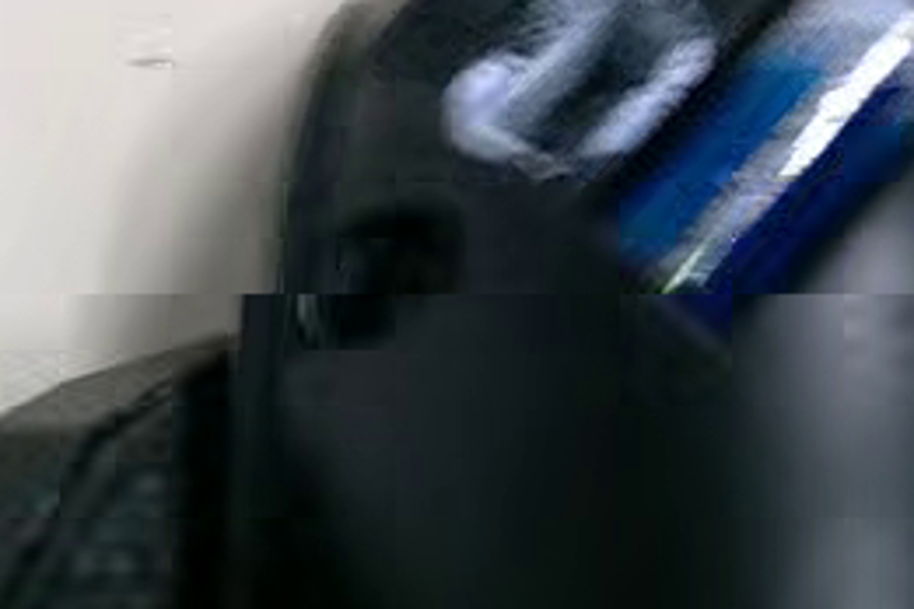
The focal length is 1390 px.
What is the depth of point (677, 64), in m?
0.09
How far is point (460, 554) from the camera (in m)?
0.08
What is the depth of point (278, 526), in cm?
8.2
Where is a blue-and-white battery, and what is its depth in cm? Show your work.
Position in the image: (824, 106)
Edge pixels: (724, 75), (857, 204)
Span in the image = √((857 − 724)² + (204 − 75)²) = 185 px
True span ≈ 1.2 cm
Distance = focal length × true span ÷ span in the image = 1390 × 1.2 ÷ 185 = 9.0 cm
